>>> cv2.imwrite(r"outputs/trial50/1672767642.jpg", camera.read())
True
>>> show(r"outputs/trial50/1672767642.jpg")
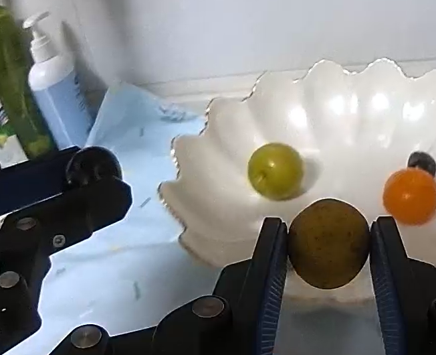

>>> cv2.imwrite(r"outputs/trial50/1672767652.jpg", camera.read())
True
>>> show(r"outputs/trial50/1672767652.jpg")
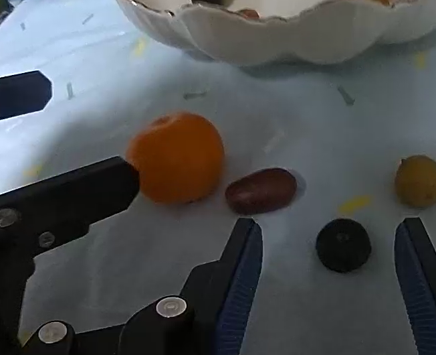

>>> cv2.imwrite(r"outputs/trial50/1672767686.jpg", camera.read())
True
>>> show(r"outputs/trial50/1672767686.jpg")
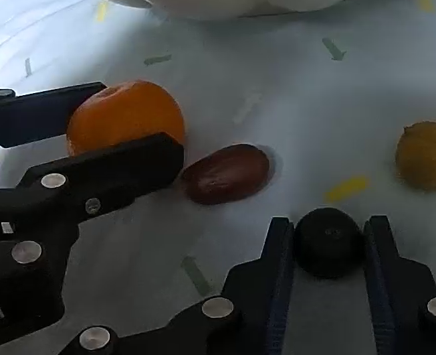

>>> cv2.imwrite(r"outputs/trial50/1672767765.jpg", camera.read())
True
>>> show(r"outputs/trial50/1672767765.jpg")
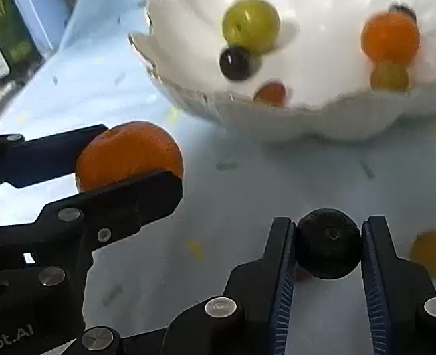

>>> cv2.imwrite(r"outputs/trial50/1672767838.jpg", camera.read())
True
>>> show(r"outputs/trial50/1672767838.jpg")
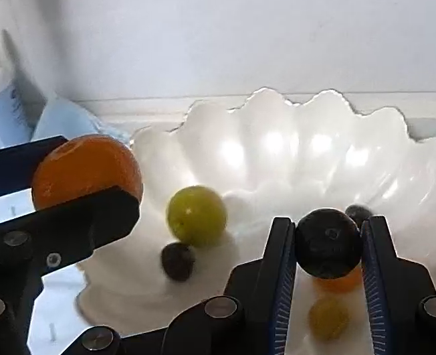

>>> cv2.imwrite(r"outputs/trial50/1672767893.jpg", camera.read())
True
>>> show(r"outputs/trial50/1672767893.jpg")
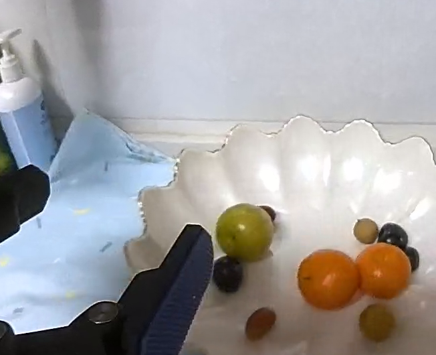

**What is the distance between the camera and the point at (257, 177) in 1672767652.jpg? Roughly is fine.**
18 cm.

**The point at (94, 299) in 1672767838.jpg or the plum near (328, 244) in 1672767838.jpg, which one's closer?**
The plum near (328, 244) in 1672767838.jpg.

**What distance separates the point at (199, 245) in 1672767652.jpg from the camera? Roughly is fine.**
18 cm.

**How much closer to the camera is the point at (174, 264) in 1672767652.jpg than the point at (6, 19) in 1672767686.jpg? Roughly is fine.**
12 cm.

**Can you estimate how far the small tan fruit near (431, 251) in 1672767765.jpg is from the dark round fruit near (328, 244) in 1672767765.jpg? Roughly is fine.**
9 cm.

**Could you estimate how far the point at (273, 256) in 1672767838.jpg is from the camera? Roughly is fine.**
10 cm.

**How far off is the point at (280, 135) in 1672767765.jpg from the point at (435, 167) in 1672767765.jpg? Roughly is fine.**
9 cm.

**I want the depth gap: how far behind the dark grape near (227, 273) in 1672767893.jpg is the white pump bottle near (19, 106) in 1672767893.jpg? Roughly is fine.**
10 cm.

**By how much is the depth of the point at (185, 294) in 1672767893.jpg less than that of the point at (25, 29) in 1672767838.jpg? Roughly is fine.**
32 cm.

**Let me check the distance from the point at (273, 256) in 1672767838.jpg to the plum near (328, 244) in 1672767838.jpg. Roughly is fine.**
2 cm.

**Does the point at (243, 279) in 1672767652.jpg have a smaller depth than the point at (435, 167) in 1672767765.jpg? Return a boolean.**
True

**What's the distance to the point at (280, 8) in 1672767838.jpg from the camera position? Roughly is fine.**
34 cm.

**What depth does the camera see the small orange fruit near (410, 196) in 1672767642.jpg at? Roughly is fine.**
28 cm.

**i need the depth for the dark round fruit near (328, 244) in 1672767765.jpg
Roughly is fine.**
11 cm.

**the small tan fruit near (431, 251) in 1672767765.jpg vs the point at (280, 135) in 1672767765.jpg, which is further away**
The point at (280, 135) in 1672767765.jpg.

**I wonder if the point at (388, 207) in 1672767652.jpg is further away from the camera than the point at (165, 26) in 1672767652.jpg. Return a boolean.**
False

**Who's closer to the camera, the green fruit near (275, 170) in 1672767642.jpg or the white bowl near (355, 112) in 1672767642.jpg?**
The green fruit.

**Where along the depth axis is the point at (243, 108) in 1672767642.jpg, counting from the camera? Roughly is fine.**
40 cm.

